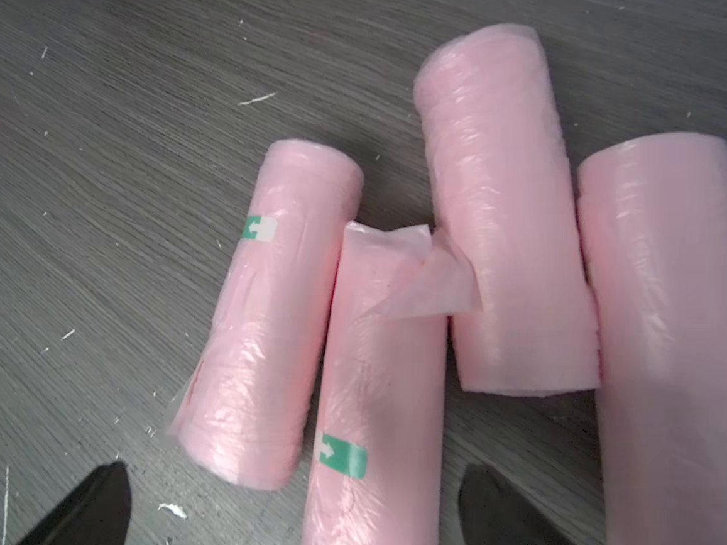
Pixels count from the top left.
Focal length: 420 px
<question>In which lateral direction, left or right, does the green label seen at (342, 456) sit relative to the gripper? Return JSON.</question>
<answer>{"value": "right"}</answer>
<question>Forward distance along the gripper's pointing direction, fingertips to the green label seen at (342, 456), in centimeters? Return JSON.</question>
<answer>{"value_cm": 4}</answer>
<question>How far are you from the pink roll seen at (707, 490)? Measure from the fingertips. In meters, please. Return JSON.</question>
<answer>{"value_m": 0.12}</answer>
